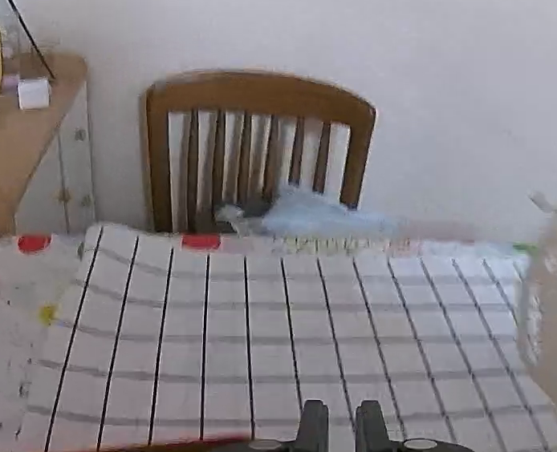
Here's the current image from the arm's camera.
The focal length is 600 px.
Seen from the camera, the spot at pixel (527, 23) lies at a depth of 123 cm.
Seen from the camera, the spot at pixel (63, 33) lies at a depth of 112 cm.
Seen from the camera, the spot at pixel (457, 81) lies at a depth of 128 cm.
